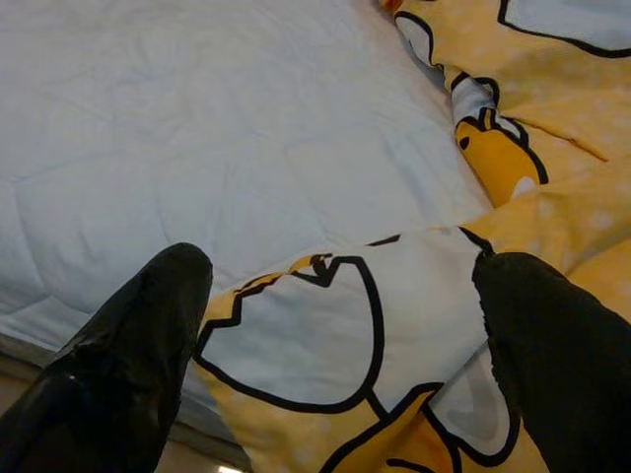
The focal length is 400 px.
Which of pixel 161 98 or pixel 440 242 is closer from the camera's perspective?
pixel 440 242

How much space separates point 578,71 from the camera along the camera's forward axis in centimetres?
31.1

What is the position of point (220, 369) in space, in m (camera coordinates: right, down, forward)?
(-0.056, 0.084, 0.246)

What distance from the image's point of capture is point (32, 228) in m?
0.312

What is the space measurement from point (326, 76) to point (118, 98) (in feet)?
0.650

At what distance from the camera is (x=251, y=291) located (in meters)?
0.251

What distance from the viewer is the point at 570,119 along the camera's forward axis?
29.8 cm

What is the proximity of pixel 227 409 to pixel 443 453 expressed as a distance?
13.0cm

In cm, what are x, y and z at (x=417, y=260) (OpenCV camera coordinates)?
(6.2, 1.6, 23.4)

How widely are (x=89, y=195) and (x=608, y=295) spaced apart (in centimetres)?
35.6

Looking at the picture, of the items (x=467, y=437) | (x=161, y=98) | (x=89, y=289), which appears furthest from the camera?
(x=161, y=98)

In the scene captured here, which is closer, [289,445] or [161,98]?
[289,445]

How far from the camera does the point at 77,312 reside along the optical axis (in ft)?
0.990

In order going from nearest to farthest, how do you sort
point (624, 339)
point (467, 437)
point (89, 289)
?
point (624, 339)
point (467, 437)
point (89, 289)

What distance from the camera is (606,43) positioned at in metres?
0.313

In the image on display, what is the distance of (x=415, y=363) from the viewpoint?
8.57 inches

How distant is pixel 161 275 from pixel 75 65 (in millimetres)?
426

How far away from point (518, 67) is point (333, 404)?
286mm

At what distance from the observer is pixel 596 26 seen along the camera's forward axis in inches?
12.51

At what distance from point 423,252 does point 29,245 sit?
11.56 inches

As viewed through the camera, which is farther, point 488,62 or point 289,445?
point 488,62

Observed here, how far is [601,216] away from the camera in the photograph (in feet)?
0.749

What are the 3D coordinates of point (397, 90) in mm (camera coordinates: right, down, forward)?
(80, -133, 372)
